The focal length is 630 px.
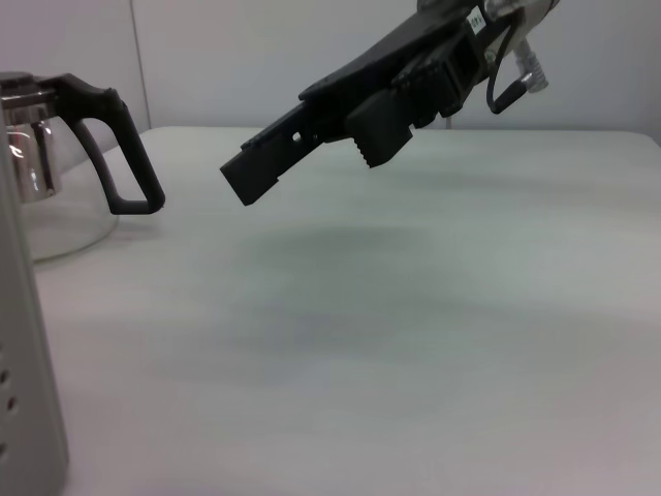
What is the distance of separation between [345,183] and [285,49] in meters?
0.273

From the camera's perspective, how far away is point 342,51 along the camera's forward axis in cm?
75.4

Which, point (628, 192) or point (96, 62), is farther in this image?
point (96, 62)

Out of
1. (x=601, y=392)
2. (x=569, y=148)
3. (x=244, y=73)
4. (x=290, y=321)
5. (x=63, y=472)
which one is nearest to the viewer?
(x=63, y=472)

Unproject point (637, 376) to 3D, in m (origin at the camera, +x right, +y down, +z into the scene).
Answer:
(0.147, 0.058, 0.298)

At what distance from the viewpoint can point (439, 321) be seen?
1.148 ft

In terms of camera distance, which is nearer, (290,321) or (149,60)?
(290,321)

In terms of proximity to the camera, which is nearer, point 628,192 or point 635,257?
point 635,257

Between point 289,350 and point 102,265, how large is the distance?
0.181 m

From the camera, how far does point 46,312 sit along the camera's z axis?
1.253ft

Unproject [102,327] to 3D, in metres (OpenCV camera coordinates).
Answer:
(-0.127, 0.043, 0.363)

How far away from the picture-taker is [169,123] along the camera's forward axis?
2.779 ft

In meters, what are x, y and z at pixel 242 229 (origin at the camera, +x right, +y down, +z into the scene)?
(-0.063, -0.017, 0.487)

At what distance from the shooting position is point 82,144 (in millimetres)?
456

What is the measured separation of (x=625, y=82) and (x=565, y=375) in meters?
0.510

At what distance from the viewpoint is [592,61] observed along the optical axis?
0.694 meters

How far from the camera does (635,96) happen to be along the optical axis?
69.7 cm

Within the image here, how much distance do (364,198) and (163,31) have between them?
416mm

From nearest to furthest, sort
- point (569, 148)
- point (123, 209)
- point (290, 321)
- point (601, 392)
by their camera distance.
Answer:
point (601, 392) < point (290, 321) < point (123, 209) < point (569, 148)

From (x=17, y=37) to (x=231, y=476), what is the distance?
499mm

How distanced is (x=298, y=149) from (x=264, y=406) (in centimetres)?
12.1

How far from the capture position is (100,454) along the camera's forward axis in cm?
26.6

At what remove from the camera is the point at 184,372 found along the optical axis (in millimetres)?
318
